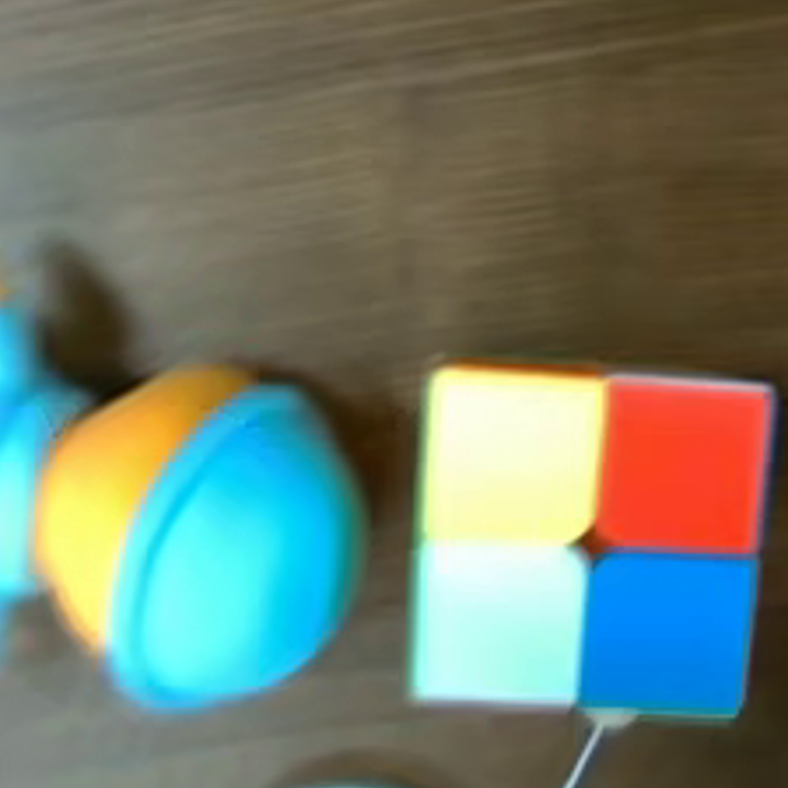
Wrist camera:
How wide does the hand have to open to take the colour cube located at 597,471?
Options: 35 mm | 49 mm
49 mm

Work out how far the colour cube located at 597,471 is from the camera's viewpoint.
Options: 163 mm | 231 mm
163 mm

